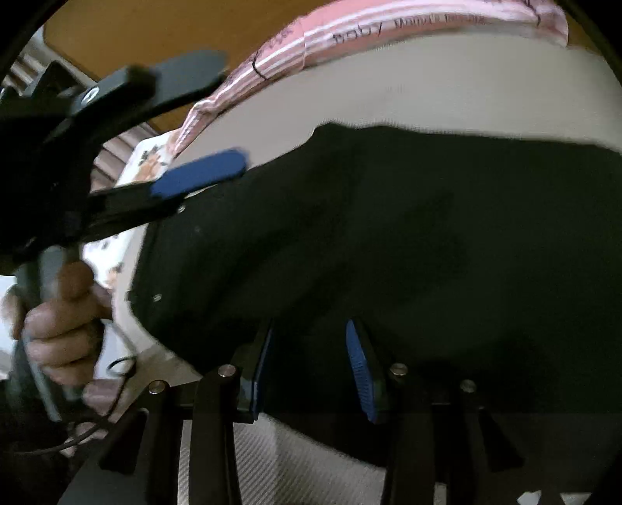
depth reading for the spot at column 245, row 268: 17.0 cm
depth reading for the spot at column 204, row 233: 22.1 cm
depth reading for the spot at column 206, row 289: 18.3 cm
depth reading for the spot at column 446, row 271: 10.2 cm
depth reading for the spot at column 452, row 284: 9.8 cm
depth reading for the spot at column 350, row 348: 10.3 cm
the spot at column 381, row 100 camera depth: 19.9 cm
